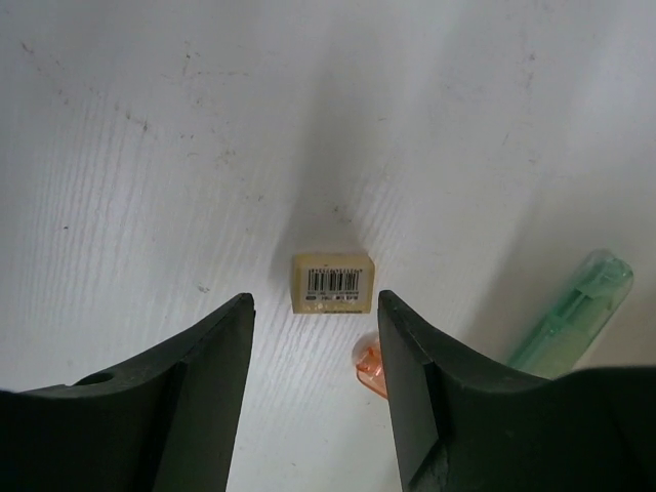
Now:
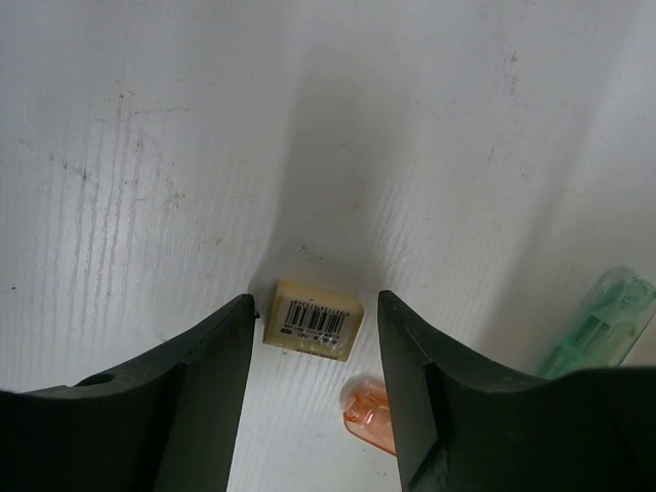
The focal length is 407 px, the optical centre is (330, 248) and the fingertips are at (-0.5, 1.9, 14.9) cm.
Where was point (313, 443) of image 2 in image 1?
[325, 392]
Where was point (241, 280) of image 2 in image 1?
[276, 235]
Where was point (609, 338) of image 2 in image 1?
[589, 309]
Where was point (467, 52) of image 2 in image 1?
[494, 48]
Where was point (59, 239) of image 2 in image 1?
[114, 184]
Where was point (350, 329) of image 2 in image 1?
[366, 282]
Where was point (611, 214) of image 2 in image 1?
[599, 201]
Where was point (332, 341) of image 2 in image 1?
[353, 297]
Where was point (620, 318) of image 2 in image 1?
[600, 292]
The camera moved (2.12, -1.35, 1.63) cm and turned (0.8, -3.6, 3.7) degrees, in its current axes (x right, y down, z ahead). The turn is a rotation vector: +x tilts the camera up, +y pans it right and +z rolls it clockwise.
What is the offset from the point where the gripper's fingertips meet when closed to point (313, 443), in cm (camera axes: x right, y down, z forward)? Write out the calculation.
Same point in image 1: (325, 392)
Lens distortion: small
Without the rotation = (325, 392) rotated by (-0.8, 3.6, -3.7) degrees = (360, 398)
Shift in x = 360 - 313 = 47 px
Pixels from centre = 360 - 330 = 30 px
Depth = (focal length × move right - pixels from centre × move ahead) / shift = (407 × 2.12 - 30 × 1.63) / 47 = (862.84 - 48.9) / 47 = 813.94 / 47 = 17.3 cm
Right of the camera = (x - centre x) × depth / focal length = (313 - 330) × 17.3 / 407 = -0.7 cm
Down from the camera = (y - centre y) × depth / focal length = (443 - 248) × 17.3 / 407 = 8.3 cm
From the fingertips = (right, down, depth) - fingertips = (-0.7, 8.3, 17.3) - (-0.5, 1.9, 14.9) = (-0.2, 6.4, 2.4) cm
Is that point where the fingertips would close? no
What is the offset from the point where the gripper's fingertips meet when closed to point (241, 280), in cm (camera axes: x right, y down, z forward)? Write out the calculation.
Same point in image 1: (276, 235)
Lens distortion: small
Without the rotation = (276, 235) rotated by (-0.8, 3.6, -3.7) degrees = (301, 243)
Shift in x = 301 - 241 = 60 px
Pixels from centre = 301 - 330 = -29 px
Depth = (focal length × move right - pixels from centre × move ahead) / shift = (407 × 2.12 - (-29) × 1.63) / 60 = (862.84 - (-47.27)) / 60 = 910.11 / 60 = 15.2 cm
Right of the camera = (x - centre x) × depth / focal length = (241 - 330) × 15.2 / 407 = -3.3 cm
Down from the camera = (y - centre y) × depth / focal length = (280 - 248) × 15.2 / 407 = 1.2 cm
From the fingertips = (right, down, depth) - fingertips = (-3.3, 1.2, 15.2) - (-0.5, 1.9, 14.9) = (-2.8, -0.7, 0.3) cm
Is that point where the fingertips would close? maybe
